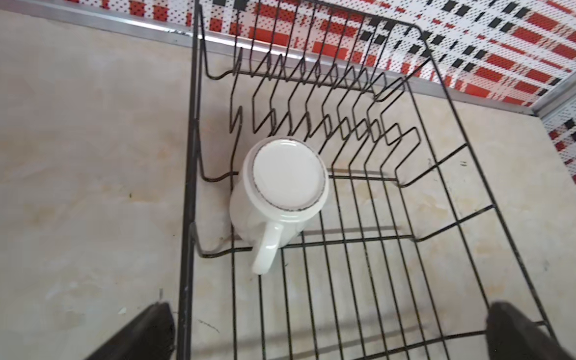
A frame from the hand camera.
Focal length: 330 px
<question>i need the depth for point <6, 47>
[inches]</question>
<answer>Maybe 15.6 inches.</answer>
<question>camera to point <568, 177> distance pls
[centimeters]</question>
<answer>The camera is 62.6 centimeters from point <568, 177>.</answer>
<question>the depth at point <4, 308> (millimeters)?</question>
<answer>Roughly 309 millimeters.</answer>
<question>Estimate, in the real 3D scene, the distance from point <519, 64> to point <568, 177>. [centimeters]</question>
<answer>I'd say 24.2 centimeters.</answer>
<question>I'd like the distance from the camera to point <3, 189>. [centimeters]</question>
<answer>The depth is 34.1 centimeters.</answer>
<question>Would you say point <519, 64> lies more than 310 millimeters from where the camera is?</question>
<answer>Yep</answer>
